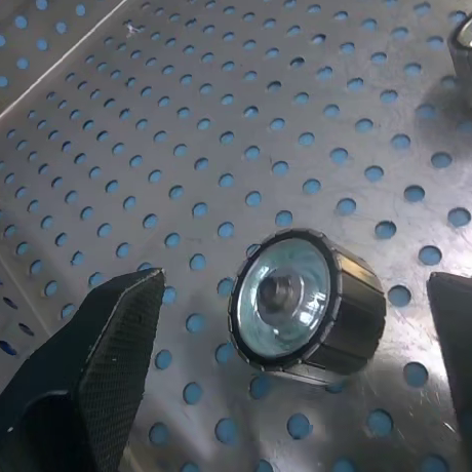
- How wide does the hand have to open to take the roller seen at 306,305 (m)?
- about 0.041 m
